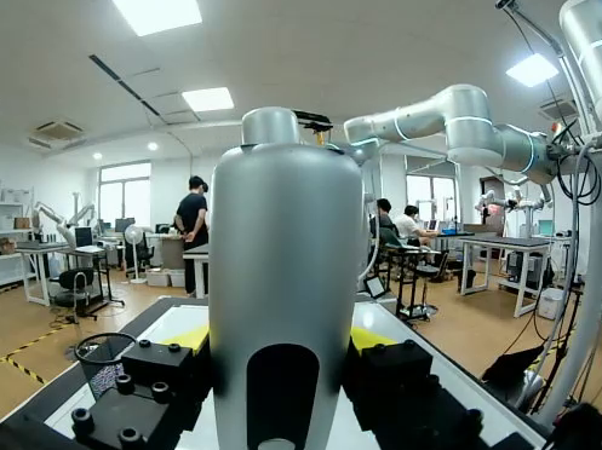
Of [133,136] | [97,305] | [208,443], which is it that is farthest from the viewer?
[133,136]

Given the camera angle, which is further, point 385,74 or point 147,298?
point 147,298

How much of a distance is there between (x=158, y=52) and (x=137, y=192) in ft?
13.746

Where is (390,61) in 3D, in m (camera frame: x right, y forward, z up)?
(0.981, 2.191, 1.735)

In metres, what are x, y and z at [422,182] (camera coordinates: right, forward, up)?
(2.771, 5.334, 0.989)

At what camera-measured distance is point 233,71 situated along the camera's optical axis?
238.9 cm

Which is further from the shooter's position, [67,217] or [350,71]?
[67,217]

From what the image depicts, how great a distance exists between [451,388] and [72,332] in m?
2.818

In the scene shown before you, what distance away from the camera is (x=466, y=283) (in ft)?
9.512

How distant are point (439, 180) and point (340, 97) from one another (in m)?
3.501

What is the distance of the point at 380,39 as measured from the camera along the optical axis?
6.007 feet

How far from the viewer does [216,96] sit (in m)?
2.876

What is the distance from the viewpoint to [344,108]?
354.2 centimetres

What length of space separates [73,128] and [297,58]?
141.73 inches

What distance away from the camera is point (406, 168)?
5336 millimetres

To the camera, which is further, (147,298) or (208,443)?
(147,298)

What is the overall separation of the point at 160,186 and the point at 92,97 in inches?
123.97

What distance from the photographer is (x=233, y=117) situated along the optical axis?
3716 mm

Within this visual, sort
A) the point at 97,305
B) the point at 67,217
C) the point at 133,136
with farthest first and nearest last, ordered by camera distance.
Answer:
1. the point at 67,217
2. the point at 133,136
3. the point at 97,305

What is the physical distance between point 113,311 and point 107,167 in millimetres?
4503

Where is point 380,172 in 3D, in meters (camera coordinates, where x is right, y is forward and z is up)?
(1.743, 5.307, 1.146)

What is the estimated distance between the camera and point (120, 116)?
2880mm

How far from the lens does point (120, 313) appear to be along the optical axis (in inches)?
86.36
